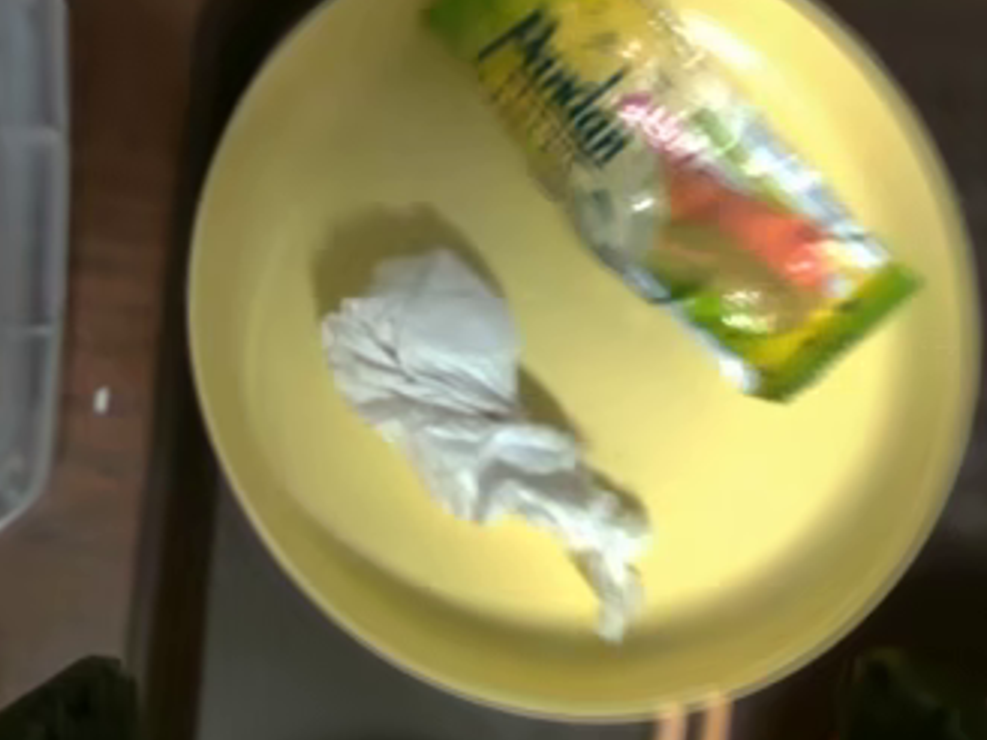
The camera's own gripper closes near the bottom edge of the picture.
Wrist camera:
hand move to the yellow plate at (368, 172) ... 2.8 cm left / 0.9 cm up / 16.0 cm forward
